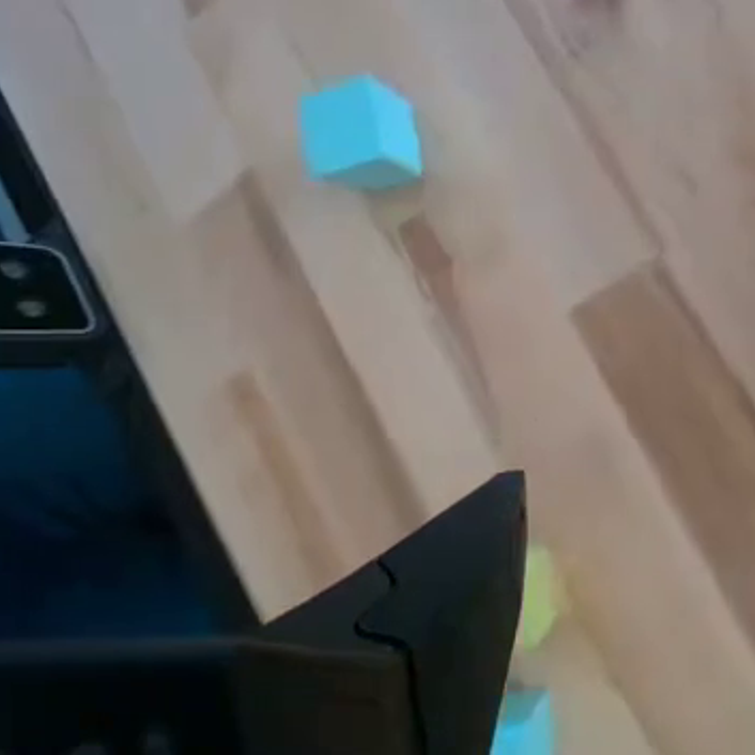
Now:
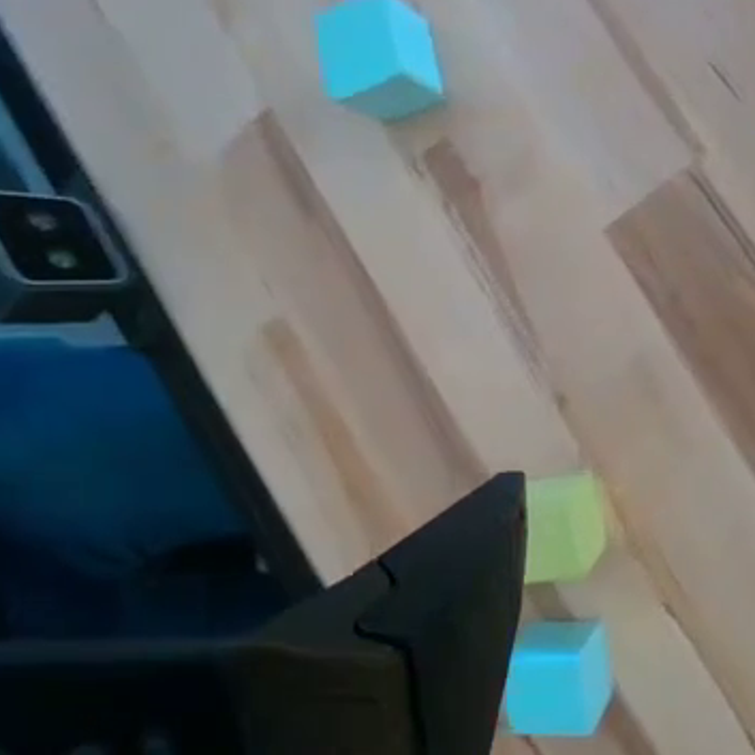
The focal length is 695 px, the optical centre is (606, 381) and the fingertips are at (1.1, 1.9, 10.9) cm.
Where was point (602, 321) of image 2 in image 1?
[562, 400]
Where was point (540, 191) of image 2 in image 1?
[509, 271]
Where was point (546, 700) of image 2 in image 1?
out of view
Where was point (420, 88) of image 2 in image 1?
[399, 169]
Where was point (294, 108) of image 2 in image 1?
[276, 172]
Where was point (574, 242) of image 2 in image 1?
[538, 323]
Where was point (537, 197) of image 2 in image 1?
[507, 277]
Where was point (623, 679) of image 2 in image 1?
[565, 749]
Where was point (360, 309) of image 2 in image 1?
[326, 369]
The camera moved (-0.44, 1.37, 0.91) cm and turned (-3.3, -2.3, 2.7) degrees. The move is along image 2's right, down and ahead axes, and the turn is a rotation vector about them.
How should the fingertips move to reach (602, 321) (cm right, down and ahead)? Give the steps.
Same point in image 1: (562, 400)
Lens distortion: small
Corrected for the turn = (562, 400) rotated by (3.3, 2.3, -2.7) degrees = (590, 361)
Disparity in y = 361 - 321 = 40 px
Pixels from centre = 361 - 381 = -20 px
Depth = (focal length × move down - pixels from centre × move ahead) / disparity = (695 × 1.37 - (-20) × 0.91) / 40 = (952.15 - (-18.2)) / 40 = 970.35 / 40 = 24.3 cm
Right of the camera = (x - centre x) × depth / focal length = (602 - 606) × 24.3 / 695 = -0.1 cm
Down from the camera = (y - centre y) × depth / focal length = (321 - 381) × 24.3 / 695 = -2.1 cm
Offset = (right, down, depth) - fingertips = (-0.1, -2.1, 24.3) - (1.1, 1.9, 10.9) = (-1.2, -4.0, 13.4) cm
Between the fingers? no
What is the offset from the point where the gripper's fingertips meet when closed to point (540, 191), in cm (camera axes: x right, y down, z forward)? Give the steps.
Same point in image 1: (509, 271)
Lens distortion: small
Corrected for the turn = (509, 271) rotated by (3.3, 2.3, -2.7) degrees = (530, 234)
Disparity in y = 234 - 191 = 43 px
Pixels from centre = 234 - 381 = -147 px
Depth = (focal length × move down - pixels from centre × move ahead) / disparity = (695 × 1.37 - (-147) × 0.91) / 43 = (952.15 - (-133.77)) / 43 = 1085.92 / 43 = 25.3 cm
Right of the camera = (x - centre x) × depth / focal length = (540 - 606) × 25.3 / 695 = -2.4 cm
Down from the camera = (y - centre y) × depth / focal length = (191 - 381) × 25.3 / 695 = -6.9 cm
Offset = (right, down, depth) - fingertips = (-2.4, -6.9, 25.3) - (1.1, 1.9, 10.9) = (-3.5, -8.8, 14.4) cm
Between the fingers? no
